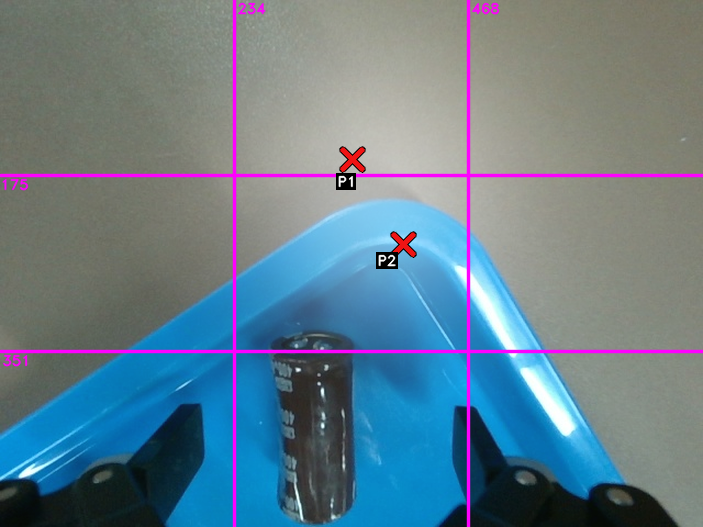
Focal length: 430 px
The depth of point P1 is 15.5 centimetres.
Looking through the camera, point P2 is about 13.1 centimetres away.
